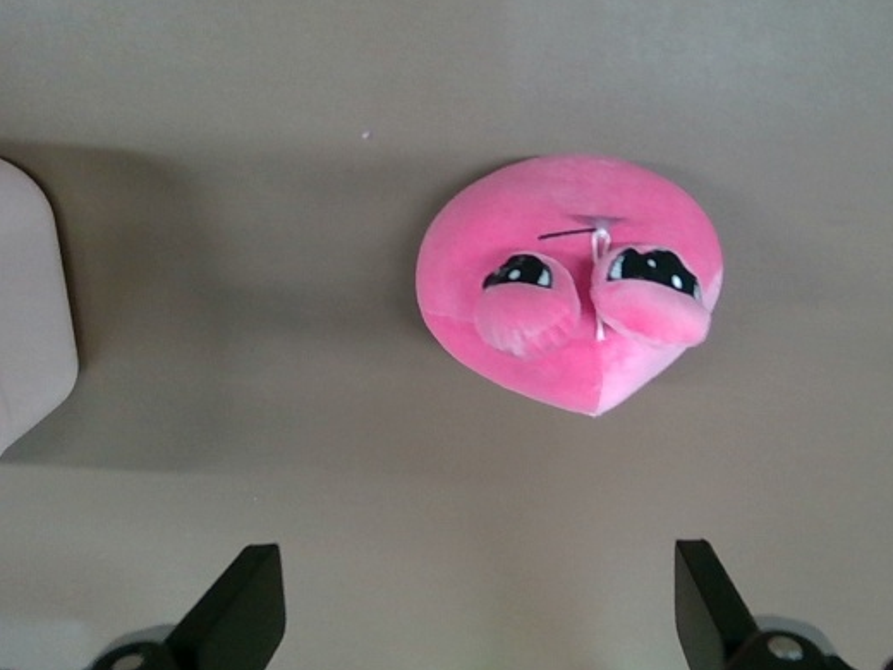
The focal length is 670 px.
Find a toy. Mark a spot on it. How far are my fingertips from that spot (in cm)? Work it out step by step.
Where the fingertips would meet: at (480, 554), depth ≈ 16.4 cm
Toy: at (572, 267), depth ≈ 33.8 cm
Ahead = object depth − fingertip depth = 33.8 − 16.4 = 17.4 cm
Right of the fingertips ≈ 3.5 cm
Down from the fingertips ≈ -8.2 cm
Total distance = √(ahead² + right² + down²) = √(17.4² + 3.5² + (-8.2)²) = 19.6 cm
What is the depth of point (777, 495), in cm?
54.4
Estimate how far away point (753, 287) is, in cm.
48.7
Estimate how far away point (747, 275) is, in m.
0.484
